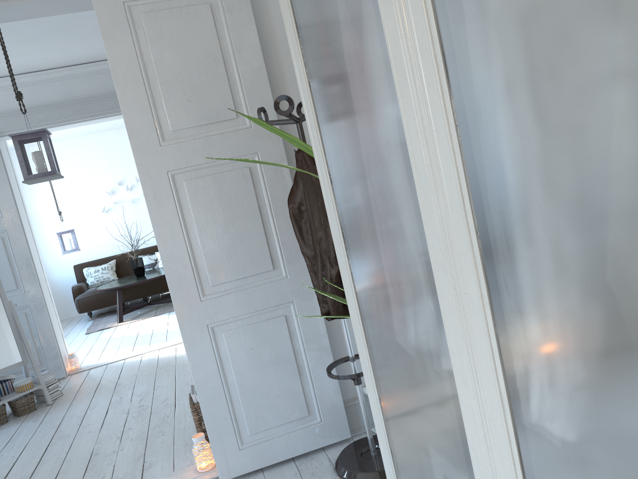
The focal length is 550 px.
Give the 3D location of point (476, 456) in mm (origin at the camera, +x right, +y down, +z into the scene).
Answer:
(192, 252, 673)

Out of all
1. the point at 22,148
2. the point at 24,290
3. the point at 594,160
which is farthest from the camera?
the point at 24,290

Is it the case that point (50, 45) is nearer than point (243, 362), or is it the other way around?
point (243, 362)

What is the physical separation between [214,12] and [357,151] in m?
1.26

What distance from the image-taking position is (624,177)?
2.45m

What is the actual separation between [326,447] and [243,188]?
1.35 meters

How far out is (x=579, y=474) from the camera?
2400mm

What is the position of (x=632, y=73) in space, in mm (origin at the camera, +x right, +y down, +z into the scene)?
(1369, -766, 2411)

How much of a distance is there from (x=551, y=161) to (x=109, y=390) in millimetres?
3784

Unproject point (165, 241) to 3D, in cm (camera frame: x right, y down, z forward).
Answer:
(-69, -4, 248)

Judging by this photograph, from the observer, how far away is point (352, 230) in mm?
3491

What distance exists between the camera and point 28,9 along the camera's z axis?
2436 mm

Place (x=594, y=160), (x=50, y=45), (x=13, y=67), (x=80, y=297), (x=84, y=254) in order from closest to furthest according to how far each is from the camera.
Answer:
(x=594, y=160)
(x=50, y=45)
(x=13, y=67)
(x=80, y=297)
(x=84, y=254)

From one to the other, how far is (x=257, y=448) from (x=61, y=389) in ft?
9.99

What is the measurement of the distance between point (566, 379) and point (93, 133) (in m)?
8.39

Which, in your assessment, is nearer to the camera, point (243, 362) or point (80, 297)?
point (243, 362)

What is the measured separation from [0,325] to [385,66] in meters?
3.62

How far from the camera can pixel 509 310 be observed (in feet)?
8.95

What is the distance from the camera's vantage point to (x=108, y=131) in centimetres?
899

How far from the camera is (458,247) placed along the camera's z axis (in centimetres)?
58

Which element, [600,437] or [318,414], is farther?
[318,414]

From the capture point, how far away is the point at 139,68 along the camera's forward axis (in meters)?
2.40

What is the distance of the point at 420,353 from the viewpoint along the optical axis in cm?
311
